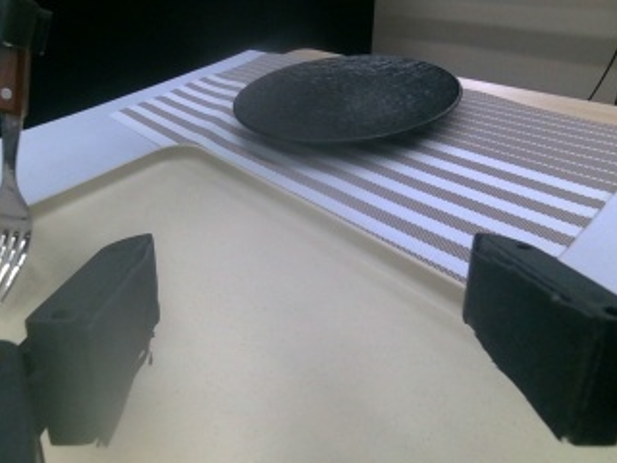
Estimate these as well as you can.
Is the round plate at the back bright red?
No, the round plate at the back is black.

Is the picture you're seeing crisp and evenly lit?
No, it looks somewhat soft and grainy, with a hazy look and dark areas in the background.

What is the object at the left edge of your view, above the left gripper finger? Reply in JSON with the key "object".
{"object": "fork"}

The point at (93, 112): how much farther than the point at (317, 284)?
24.1 centimetres.

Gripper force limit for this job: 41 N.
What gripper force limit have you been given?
41 N

